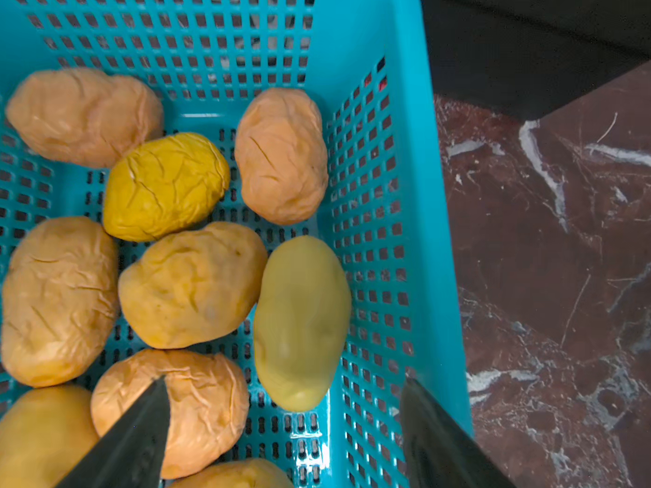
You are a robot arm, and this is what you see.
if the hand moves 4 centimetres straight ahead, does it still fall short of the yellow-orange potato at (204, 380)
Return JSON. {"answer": true}
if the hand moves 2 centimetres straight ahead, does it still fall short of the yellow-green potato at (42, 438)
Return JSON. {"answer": true}
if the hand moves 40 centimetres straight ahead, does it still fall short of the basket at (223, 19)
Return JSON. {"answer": false}
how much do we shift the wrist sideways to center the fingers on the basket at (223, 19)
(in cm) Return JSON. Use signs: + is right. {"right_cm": -3.7}
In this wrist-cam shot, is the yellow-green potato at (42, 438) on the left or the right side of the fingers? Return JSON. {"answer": "left"}
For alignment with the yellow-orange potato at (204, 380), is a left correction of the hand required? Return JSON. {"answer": true}
